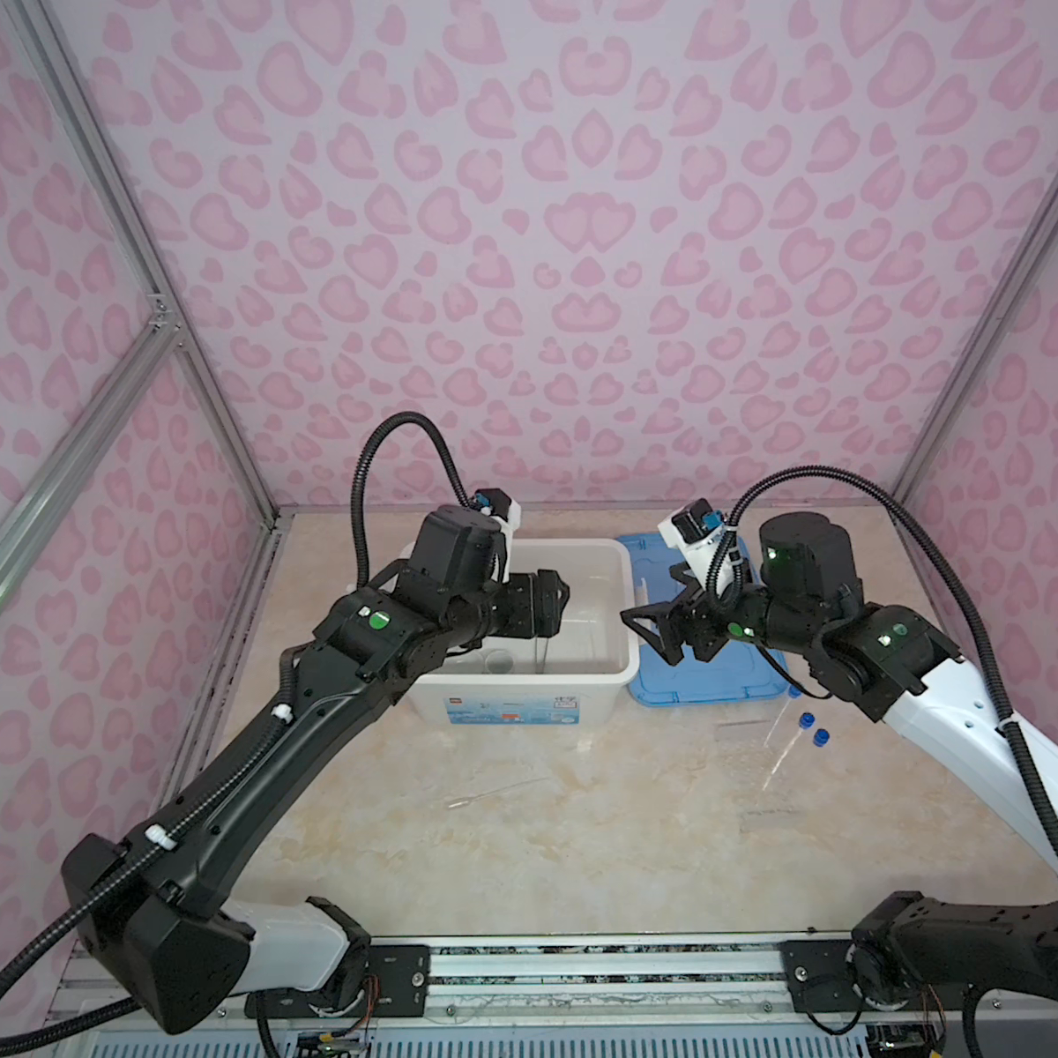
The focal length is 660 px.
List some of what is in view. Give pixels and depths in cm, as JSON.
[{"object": "clear plastic pipette", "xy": [457, 803], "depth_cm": 88.0}, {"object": "aluminium base rail", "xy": [704, 994], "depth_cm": 74.4}, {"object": "clear plastic bag", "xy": [757, 812], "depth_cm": 84.3}]
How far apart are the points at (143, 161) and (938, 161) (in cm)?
99.4
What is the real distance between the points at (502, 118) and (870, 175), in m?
0.471
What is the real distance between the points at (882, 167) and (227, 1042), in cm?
128.4
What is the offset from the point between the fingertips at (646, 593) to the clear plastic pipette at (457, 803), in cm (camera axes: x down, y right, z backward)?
28.7, -22.9, -15.8
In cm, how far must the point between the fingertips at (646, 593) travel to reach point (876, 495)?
25.3
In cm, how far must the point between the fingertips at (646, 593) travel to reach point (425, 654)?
29.5
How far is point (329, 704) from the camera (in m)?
0.462
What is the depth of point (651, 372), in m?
1.063
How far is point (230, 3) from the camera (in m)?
0.713
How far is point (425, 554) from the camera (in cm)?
53.7
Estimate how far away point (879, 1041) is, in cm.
72.8
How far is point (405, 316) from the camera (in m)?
0.983
